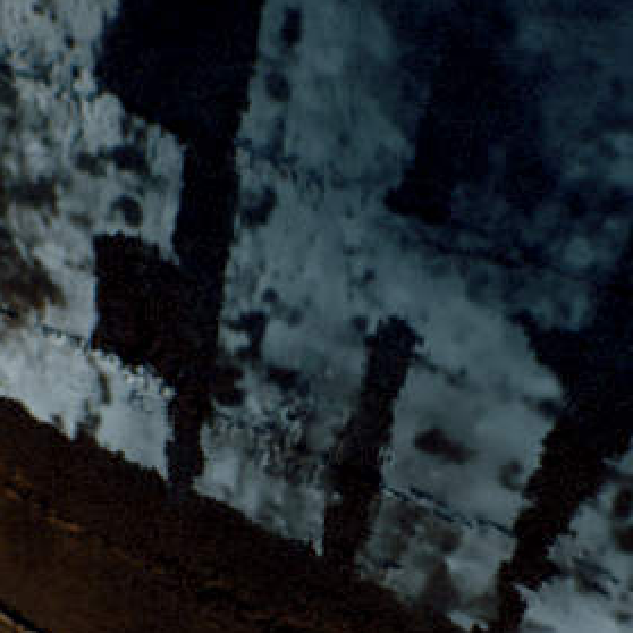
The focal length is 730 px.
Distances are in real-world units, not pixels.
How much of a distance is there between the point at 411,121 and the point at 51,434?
0.77 m

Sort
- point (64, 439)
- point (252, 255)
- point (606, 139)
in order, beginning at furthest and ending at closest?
point (64, 439)
point (252, 255)
point (606, 139)

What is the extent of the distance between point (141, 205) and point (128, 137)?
79 mm

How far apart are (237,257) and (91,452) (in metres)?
0.45

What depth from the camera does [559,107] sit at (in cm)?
71

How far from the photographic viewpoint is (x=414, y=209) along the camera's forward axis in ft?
2.64

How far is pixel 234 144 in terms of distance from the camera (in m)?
0.89

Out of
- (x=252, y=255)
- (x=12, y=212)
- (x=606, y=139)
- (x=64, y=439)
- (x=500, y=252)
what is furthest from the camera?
(x=64, y=439)

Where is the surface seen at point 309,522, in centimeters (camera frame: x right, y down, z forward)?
(-1, 29, 99)

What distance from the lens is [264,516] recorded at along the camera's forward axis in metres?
1.02

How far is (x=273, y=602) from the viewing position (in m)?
1.06

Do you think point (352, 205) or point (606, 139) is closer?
point (606, 139)

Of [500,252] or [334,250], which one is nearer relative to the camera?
[500,252]

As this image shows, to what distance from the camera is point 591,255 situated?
721 millimetres

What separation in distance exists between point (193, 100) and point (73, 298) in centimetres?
35

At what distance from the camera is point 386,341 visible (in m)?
0.86

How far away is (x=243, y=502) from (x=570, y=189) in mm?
615

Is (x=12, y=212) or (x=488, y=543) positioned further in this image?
(x=12, y=212)

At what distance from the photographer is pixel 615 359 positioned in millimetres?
730

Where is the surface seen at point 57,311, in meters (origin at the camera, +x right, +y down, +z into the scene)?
(-0.37, 0.00, 1.11)

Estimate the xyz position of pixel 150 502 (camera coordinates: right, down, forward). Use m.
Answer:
(-0.25, 0.29, 1.13)

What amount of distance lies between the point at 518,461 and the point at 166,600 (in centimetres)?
68

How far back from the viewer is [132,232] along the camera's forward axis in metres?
1.00
